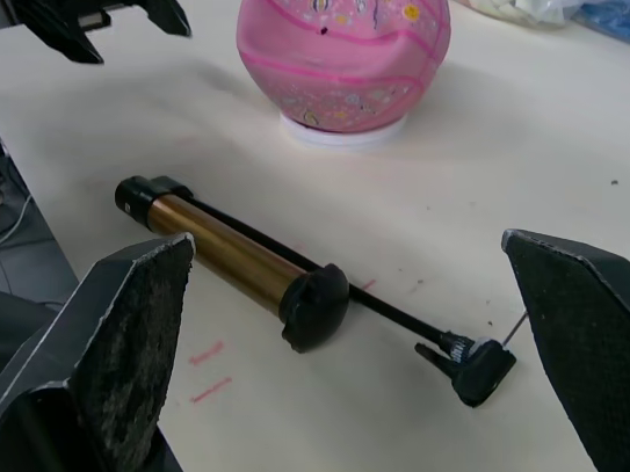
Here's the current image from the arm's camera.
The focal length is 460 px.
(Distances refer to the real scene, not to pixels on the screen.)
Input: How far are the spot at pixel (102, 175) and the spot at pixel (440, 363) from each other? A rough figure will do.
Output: Close to 30 cm.
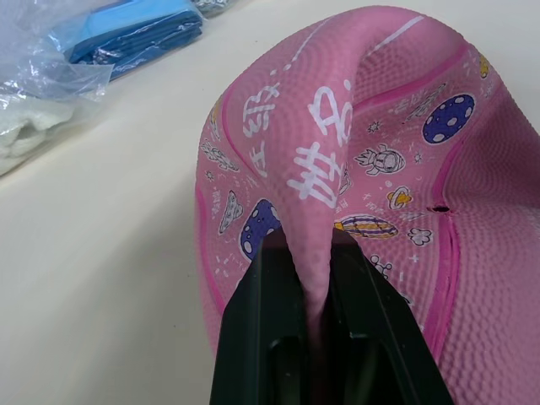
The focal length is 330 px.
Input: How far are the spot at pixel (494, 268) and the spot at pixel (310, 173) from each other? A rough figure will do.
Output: Close to 7 cm.
